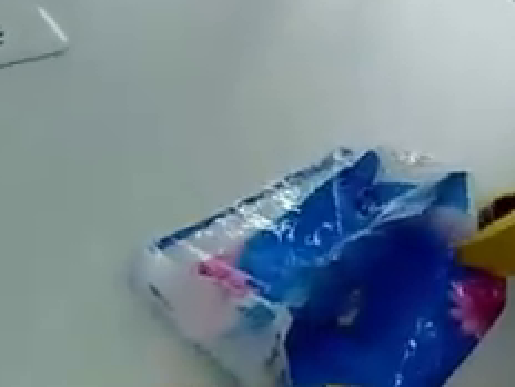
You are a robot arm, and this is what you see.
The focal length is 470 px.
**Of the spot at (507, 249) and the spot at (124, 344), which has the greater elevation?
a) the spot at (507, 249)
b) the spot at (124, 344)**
a

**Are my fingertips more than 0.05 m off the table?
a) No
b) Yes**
a

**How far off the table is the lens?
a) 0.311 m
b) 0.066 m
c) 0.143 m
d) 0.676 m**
c

